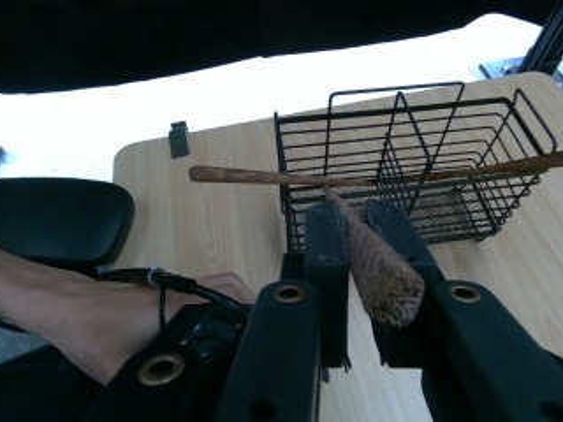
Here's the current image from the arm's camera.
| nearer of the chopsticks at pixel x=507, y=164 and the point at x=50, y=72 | chopsticks at pixel x=507, y=164 |
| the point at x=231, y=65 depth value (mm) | 1299 |
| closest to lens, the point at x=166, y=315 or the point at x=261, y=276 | point at x=166, y=315 |
